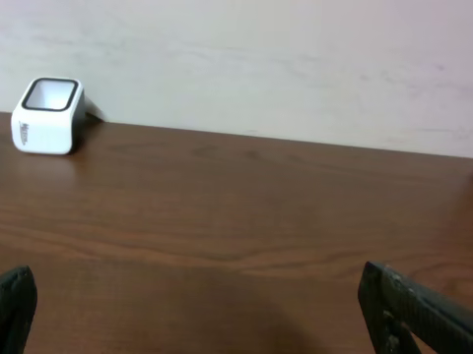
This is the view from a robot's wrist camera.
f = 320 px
Prompt: The scanner, left of the hand or right of it?
Response: left

Prompt: Robot self-check: advance 30 cm in gripper direction; still short of the scanner?
Response: yep

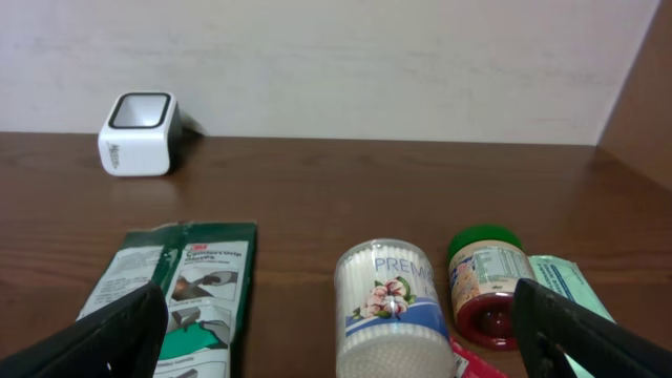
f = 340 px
Prompt: The green packet located at (205, 289), left of the hand or right of it?
Response: left

Prompt: Robot self-check: advance 6 cm in gripper direction; still short of the green packet located at (205, 289)?
Response: yep

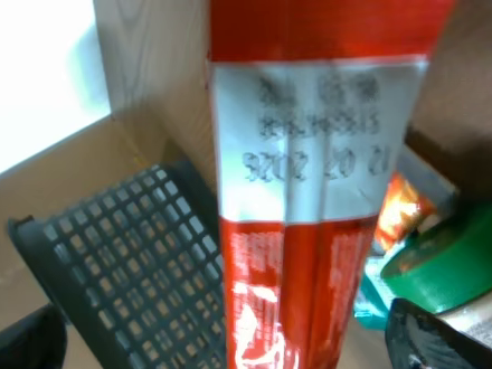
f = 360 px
Prompt: The sachet located at (313, 201), left of the hand or right of it?
Response: right

